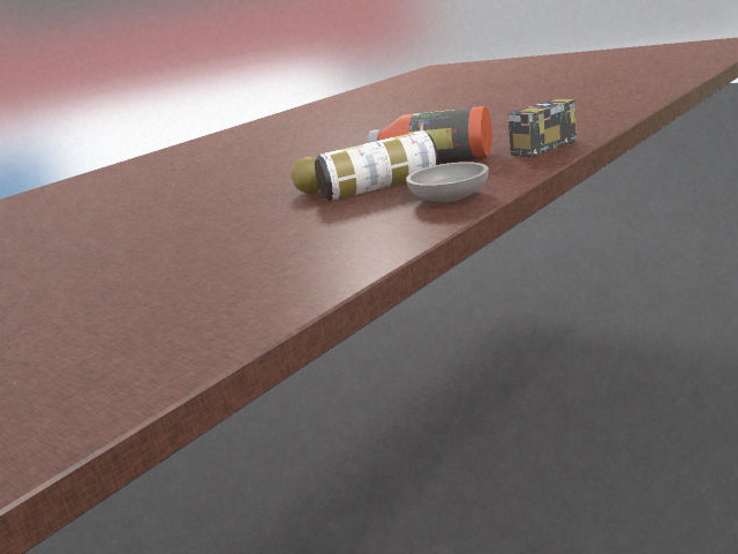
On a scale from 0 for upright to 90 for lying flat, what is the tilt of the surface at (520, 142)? About 0°.
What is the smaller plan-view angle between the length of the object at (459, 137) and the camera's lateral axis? About 21°.
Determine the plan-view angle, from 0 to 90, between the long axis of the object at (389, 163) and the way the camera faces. About 74°.
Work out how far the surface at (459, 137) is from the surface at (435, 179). About 115 mm.
